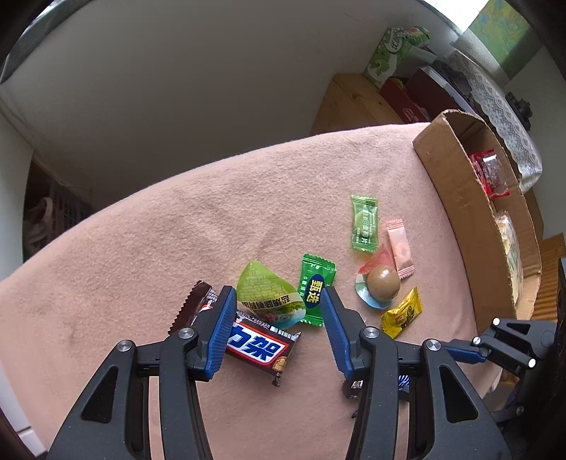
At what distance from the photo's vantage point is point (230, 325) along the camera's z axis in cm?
9.7

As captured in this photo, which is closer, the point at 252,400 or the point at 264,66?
the point at 252,400

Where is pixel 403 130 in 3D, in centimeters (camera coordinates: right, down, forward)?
(15.1, -12.7, 21.0)

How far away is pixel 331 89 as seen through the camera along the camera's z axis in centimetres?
64.6

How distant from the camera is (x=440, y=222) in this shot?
183 millimetres

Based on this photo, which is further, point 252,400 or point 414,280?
point 414,280

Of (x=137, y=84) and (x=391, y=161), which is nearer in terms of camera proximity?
(x=391, y=161)

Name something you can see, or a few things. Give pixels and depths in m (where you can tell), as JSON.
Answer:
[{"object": "pink cloth", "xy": [176, 230], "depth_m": 0.142}, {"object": "green carton", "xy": [393, 53]}, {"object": "green candy", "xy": [314, 287], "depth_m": 0.141}, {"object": "green jelly cup", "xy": [267, 293], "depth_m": 0.116}]

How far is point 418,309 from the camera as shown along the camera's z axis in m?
0.153

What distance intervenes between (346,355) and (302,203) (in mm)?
115

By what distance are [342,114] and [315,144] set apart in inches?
25.02

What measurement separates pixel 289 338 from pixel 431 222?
0.580 ft

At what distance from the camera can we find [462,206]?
6.25 inches

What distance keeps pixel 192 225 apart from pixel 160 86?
0.494 metres

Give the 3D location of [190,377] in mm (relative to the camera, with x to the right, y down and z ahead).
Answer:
(-31, 50, 61)

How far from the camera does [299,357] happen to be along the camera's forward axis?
5.26 inches

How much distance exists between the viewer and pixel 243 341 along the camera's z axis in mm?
113

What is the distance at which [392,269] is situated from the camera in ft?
0.474
